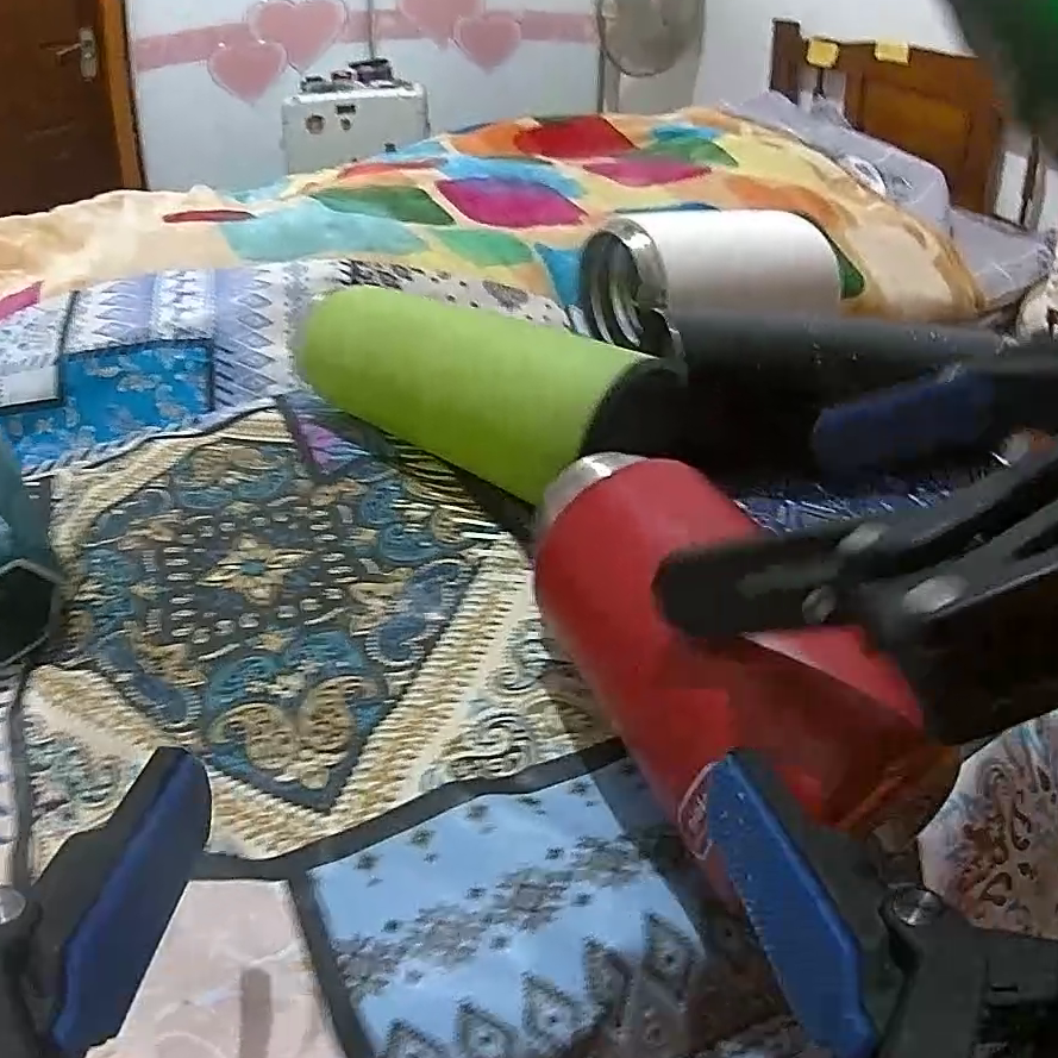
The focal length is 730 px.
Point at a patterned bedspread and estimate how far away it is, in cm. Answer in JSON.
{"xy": [246, 605], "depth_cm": 23.8}
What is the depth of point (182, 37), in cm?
154.2
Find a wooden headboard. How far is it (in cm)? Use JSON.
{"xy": [925, 105], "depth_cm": 106.1}
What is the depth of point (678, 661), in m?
0.14
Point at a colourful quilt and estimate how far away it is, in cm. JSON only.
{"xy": [556, 188], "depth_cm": 85.2}
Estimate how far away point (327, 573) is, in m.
0.25
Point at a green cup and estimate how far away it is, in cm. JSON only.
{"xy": [473, 390], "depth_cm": 25.2}
